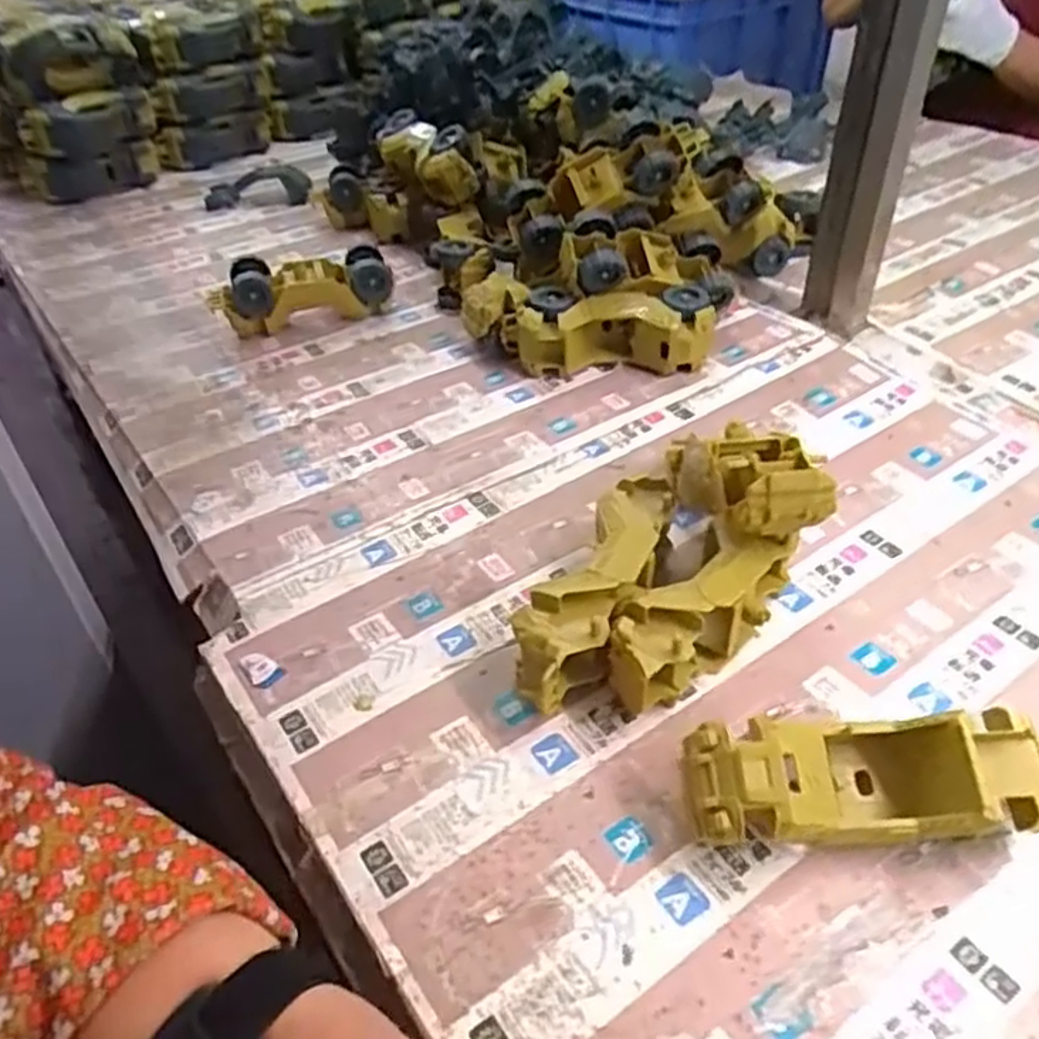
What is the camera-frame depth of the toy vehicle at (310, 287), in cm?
82.2
